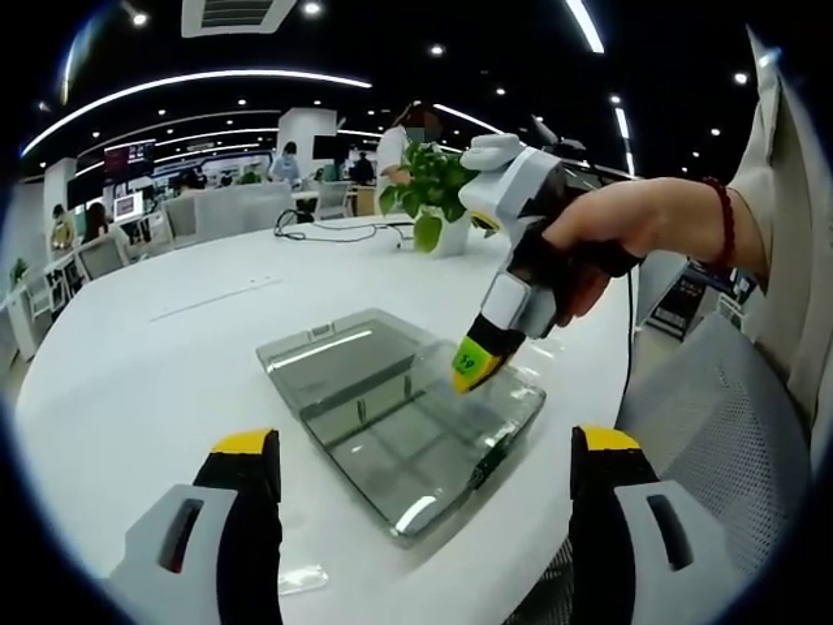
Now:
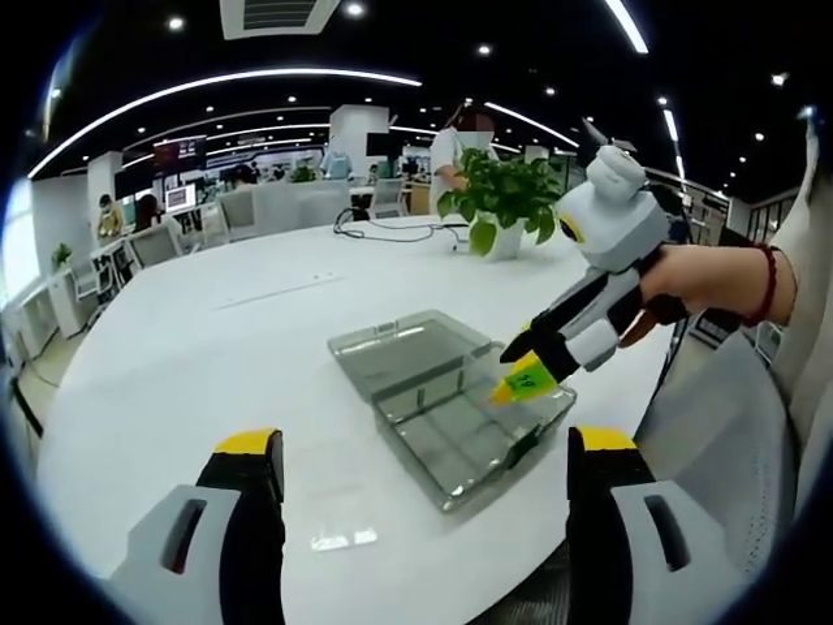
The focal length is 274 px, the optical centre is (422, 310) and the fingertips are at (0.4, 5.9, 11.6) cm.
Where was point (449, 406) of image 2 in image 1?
[397, 418]
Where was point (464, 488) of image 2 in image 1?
[420, 519]
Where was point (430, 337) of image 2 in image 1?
[374, 340]
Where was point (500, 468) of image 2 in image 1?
[467, 488]
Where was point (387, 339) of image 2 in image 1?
[322, 343]
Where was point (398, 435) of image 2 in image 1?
[334, 460]
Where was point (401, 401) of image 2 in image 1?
[339, 416]
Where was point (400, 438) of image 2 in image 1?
[335, 463]
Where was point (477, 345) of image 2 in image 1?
[422, 344]
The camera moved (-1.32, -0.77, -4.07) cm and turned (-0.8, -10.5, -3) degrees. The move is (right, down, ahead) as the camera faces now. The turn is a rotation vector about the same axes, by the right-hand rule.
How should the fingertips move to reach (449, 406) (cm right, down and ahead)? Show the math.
Match in image 1: (397, 418)
Lens distortion: small
Corrected for the turn = (397, 418) rotated by (0.8, 10.5, 3) degrees = (442, 413)
Disparity in x = 442 - 449 = -7 px, too small to triangulate
Depth by eye ≈ 27.4 cm
Right of the camera ≈ 2.8 cm
Down from the camera ≈ 10.1 cm
Offset = (right, down, depth) - fingertips = (2.8, 10.1, 27.4) - (0.4, 5.9, 11.6) = (2.4, 4.2, 15.8) cm
Between the fingers? no
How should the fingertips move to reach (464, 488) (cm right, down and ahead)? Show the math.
Match in image 1: (420, 519)
Lens distortion: too large to triangulate
Depth by eye ≈ 15.2 cm
Right of the camera ≈ 2.7 cm
Down from the camera ≈ 11.8 cm
Offset = (right, down, depth) - fingertips = (2.7, 11.8, 15.2) - (0.4, 5.9, 11.6) = (2.3, 5.9, 3.6) cm
Between the fingers? no
